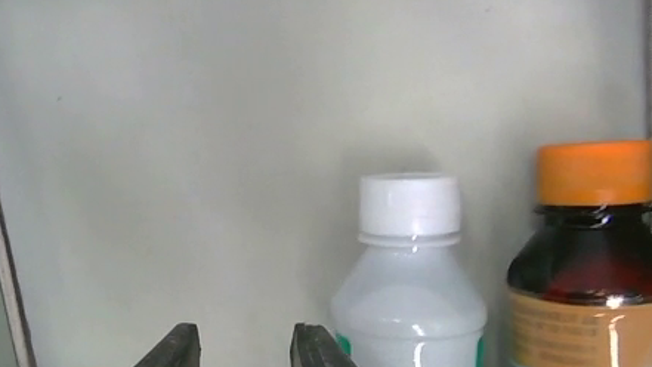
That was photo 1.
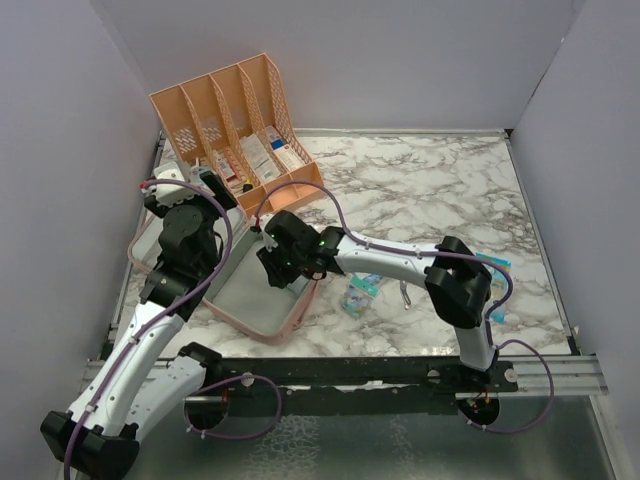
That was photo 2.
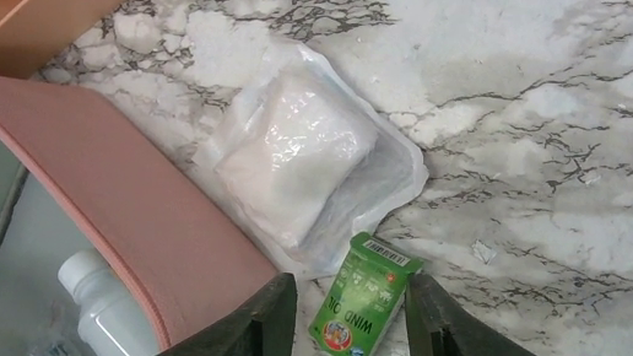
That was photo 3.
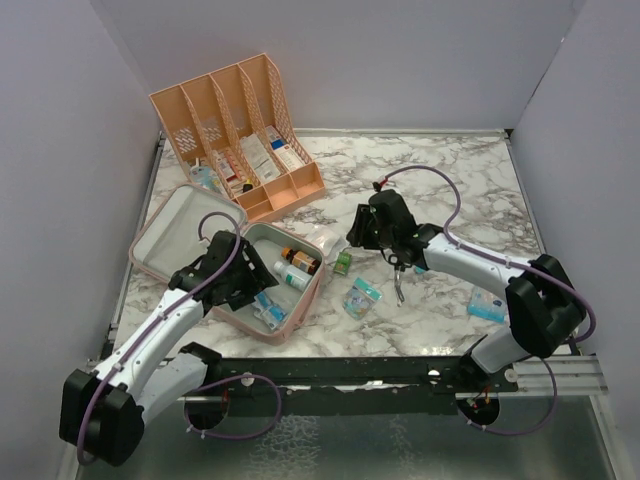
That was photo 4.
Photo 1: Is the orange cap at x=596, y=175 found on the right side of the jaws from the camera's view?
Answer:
Yes
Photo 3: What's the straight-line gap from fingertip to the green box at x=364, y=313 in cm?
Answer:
8
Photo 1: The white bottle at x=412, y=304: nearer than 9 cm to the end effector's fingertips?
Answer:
Yes
